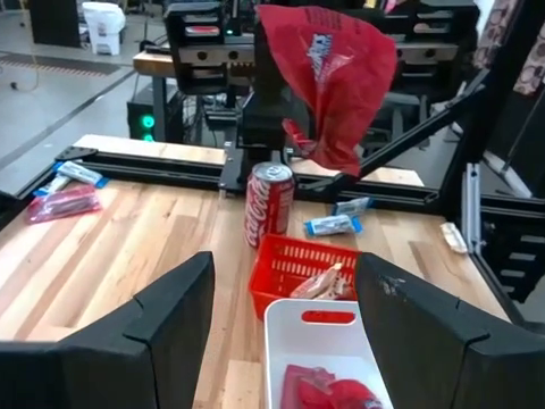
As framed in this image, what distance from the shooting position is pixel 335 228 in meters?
0.606

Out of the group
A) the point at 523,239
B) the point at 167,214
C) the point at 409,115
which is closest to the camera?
the point at 167,214

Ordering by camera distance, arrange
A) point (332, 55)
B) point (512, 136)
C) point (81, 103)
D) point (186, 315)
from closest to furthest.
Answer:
point (186, 315) < point (332, 55) < point (512, 136) < point (81, 103)

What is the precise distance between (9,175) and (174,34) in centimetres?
261.6

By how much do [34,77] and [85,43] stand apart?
1426 mm

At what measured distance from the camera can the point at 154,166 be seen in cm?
72.3

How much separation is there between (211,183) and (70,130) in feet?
9.197

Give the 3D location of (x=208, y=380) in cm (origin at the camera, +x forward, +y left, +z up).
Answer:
(37.4, 6.7, -18.1)

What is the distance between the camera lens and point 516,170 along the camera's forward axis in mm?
2854

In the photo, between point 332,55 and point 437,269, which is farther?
point 437,269

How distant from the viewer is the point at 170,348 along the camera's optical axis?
63mm

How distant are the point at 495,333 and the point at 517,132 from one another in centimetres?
347.8

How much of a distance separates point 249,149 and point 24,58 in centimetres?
527.6

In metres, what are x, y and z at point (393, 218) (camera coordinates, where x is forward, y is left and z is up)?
(0.670, -0.216, -0.026)

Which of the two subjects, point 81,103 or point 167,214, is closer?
point 167,214

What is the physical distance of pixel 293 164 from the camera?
2.675ft

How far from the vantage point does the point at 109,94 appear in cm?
378.1

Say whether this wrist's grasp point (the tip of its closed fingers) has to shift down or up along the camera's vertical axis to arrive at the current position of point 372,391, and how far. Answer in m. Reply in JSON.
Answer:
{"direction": "down", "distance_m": 0.174}

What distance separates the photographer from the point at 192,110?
274.9 cm

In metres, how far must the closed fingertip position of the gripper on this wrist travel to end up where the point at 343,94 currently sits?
0.080

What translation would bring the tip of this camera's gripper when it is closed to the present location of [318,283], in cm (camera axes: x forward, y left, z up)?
(35.8, -5.3, -8.0)

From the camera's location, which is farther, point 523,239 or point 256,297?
point 523,239

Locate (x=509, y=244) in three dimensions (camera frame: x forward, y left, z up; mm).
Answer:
(702, -442, -75)

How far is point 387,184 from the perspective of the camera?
0.733 meters

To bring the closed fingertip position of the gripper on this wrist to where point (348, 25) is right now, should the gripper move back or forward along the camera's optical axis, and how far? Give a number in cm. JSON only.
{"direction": "forward", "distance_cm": 2.3}

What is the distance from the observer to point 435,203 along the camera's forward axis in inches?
26.93

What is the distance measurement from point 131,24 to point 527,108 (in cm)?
560.2
